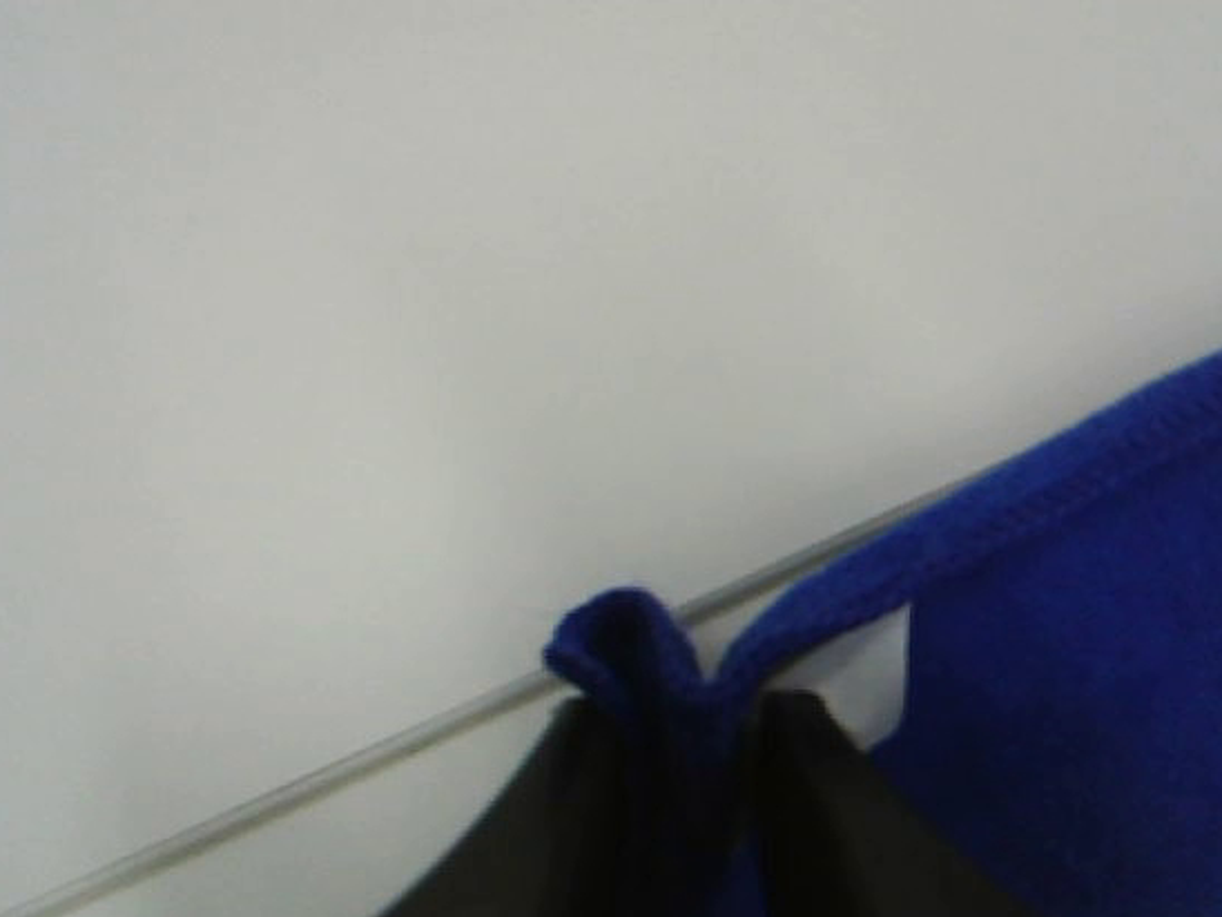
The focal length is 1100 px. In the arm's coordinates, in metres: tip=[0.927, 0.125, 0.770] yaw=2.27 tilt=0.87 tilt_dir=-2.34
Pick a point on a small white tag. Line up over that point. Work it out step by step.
Small white tag: pixel (866, 681)
Spot straight below the gripper: (711, 852)
Offset right in the image ≈ 0.022 m
Offset up in the image ≈ 0.018 m
Image right, in the arm's axes = (cos(yaw), sin(yaw)) = (cos(2.27), sin(2.27)) = (-0.644, 0.765)
Image up, in the arm's axes = (-sin(yaw), cos(yaw)) = (-0.765, -0.644)
Move = offset right × image right + offset up × image up = 0.022 × (-0.644, 0.765) + 0.018 × (-0.765, -0.644) = (-0.028, 0.005) m
New position = tip + move = (0.927, 0.125) + (-0.028, 0.005) = (0.899, 0.130) m
Length of the move = √((-0.028)² + 0.005²) = 0.028 m
Lined up before the move (within 0.02 m)? 0.028 ≥ 0.02, so no
